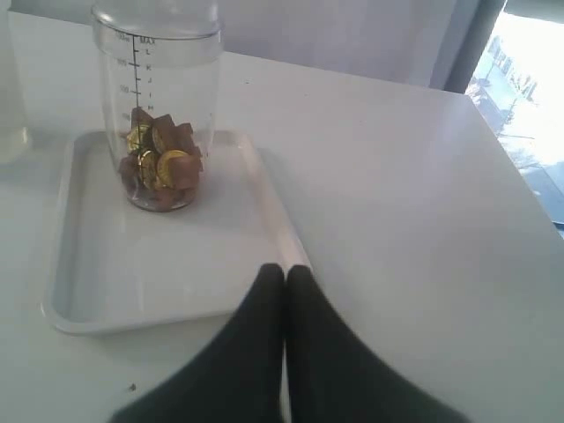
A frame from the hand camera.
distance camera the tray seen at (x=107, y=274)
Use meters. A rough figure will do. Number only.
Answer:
0.32
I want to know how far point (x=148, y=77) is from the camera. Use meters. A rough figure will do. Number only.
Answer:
0.29
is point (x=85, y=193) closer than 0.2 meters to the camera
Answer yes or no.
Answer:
No
